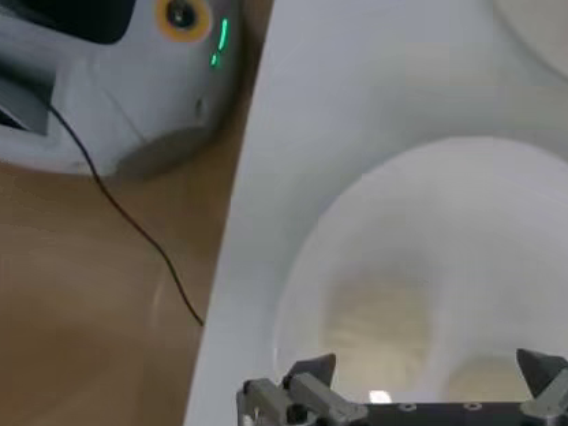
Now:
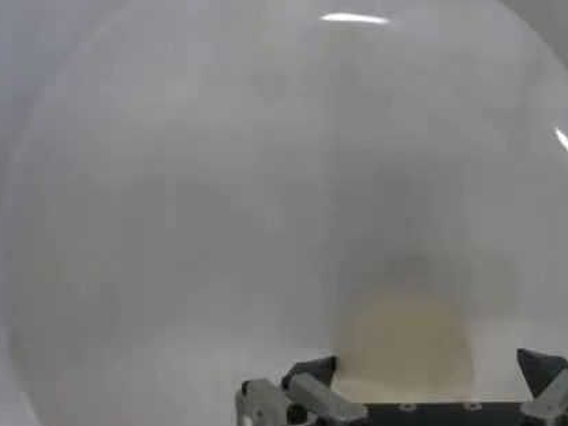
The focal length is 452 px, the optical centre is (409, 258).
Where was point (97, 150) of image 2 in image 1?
[340, 244]
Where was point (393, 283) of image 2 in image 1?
[490, 354]
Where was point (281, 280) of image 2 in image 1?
[421, 339]
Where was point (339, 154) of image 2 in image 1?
[473, 264]
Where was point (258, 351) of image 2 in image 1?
[398, 383]
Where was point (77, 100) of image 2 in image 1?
[339, 215]
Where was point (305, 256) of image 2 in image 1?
[439, 326]
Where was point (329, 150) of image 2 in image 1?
[468, 260]
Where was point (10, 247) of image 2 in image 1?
[286, 296]
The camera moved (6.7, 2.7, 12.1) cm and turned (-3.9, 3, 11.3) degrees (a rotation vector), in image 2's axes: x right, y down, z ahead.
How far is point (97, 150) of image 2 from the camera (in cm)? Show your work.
Same point in image 1: (340, 244)
Lens distortion: small
Corrected for the turn = (340, 244) rotated by (3.9, -3, -11.3) degrees = (311, 229)
Disparity in x = 311 − 97 = 214 px
Pixels from centre = 311 − 409 = -98 px
Depth = (focal length × move right − pixels from centre × move ahead) / disparity = (452 × 6.7 − (-98) × 12.1) / 214 = (3028.4 − (-1185.8)) / 214 = 4214.2 / 214 = 19.7 cm
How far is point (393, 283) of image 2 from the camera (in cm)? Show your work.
Same point in image 1: (490, 354)
Lens distortion: small
Corrected for the turn = (490, 354) rotated by (3.9, -3, -11.3) degrees = (479, 307)
Disparity in x = 479 − 393 = 86 px
Pixels from centre = 479 − 409 = 70 px
Depth = (focal length × move right − pixels from centre × move ahead) / disparity = (452 × 6.7 − 70 × 12.1) / 86 = (3028.4 − 847) / 86 = 2181.4 / 86 = 25.4 cm
